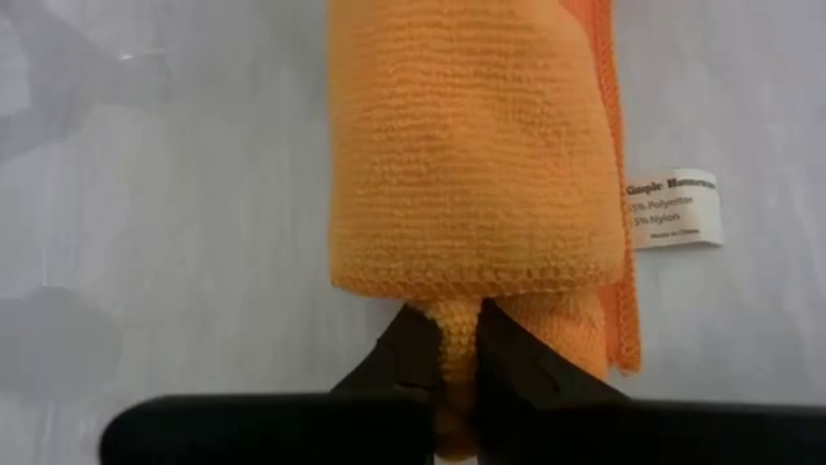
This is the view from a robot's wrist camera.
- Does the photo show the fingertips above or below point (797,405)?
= above
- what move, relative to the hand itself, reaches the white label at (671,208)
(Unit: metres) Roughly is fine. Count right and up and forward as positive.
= (0.06, 0.02, 0.02)
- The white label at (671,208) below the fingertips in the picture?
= no
